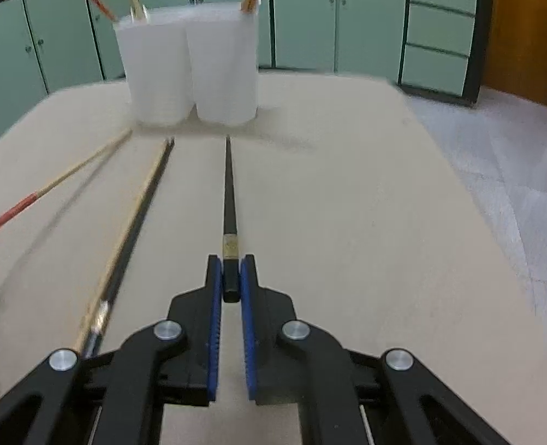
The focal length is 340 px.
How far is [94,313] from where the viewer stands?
0.176m

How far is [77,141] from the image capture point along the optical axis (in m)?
0.329

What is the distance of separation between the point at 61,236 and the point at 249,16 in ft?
0.829

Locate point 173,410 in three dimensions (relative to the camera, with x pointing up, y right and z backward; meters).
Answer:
(-0.095, -0.046, -0.143)

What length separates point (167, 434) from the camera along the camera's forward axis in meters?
0.133

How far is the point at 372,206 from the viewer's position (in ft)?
0.828

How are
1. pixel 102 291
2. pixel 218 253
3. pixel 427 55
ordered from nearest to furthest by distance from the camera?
pixel 102 291 < pixel 218 253 < pixel 427 55

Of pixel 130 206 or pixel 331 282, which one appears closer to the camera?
pixel 331 282

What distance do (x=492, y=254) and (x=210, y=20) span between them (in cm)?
30.8

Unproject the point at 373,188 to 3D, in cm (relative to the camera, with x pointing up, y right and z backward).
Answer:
(2.7, 8.3, -26.9)

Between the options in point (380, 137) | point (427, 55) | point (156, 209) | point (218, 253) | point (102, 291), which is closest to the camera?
point (102, 291)

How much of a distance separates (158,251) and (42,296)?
0.089 m

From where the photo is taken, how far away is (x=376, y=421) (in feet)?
0.222

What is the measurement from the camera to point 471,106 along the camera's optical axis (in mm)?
1592

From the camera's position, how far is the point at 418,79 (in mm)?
1562

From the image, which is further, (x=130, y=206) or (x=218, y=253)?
(x=130, y=206)

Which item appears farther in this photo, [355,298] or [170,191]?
[170,191]

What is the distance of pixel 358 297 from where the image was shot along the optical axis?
19.4cm

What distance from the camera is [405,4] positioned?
1.309 metres

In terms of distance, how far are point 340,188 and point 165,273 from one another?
15.1cm

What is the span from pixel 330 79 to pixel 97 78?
1706 millimetres

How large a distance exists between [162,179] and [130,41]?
0.494 ft

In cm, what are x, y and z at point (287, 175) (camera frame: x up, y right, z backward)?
(3.9, 1.2, -28.0)
